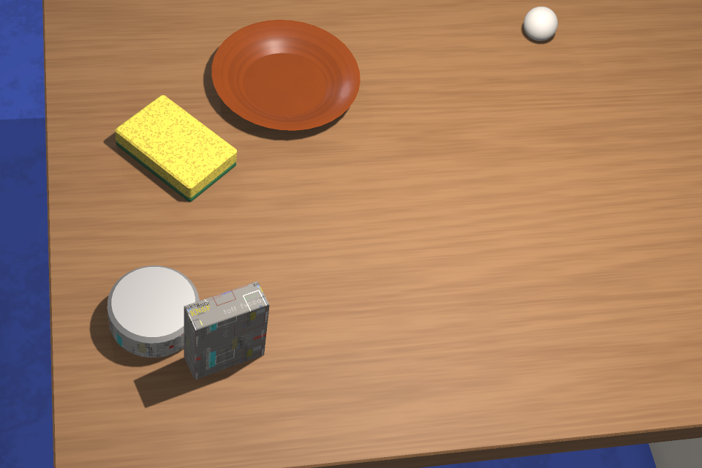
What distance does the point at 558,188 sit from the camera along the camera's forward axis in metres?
1.288

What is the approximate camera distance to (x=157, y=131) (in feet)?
4.062

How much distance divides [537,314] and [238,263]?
0.988ft

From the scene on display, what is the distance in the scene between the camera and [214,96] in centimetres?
130.8

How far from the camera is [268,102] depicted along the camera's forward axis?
130.6 centimetres

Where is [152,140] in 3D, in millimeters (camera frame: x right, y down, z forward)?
(-204, -97, 1231)

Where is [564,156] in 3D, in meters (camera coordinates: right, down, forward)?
(0.235, -0.086, 1.315)

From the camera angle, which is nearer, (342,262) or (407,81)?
(342,262)

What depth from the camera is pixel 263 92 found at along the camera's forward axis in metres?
1.314

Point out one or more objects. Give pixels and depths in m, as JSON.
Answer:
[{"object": "ball", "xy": [540, 23], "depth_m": 1.383}, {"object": "plate", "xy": [285, 74], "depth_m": 1.332}]

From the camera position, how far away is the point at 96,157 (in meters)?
1.242

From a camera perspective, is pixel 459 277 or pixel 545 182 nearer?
pixel 459 277

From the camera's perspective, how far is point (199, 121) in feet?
4.110

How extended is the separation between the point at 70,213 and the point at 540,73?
1.832 feet

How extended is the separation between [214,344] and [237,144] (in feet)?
0.925

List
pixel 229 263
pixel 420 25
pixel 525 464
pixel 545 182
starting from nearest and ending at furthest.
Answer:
pixel 229 263 < pixel 545 182 < pixel 420 25 < pixel 525 464

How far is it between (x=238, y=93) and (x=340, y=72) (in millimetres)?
118

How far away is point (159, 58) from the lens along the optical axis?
1.331 metres
